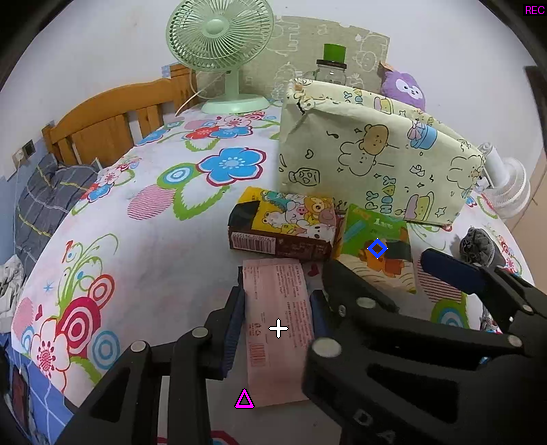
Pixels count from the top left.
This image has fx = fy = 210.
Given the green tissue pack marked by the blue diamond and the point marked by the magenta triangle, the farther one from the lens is the green tissue pack marked by the blue diamond.
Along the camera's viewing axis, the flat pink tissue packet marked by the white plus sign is 0.102 m out.
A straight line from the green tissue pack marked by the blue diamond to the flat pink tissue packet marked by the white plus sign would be 0.079 m long.
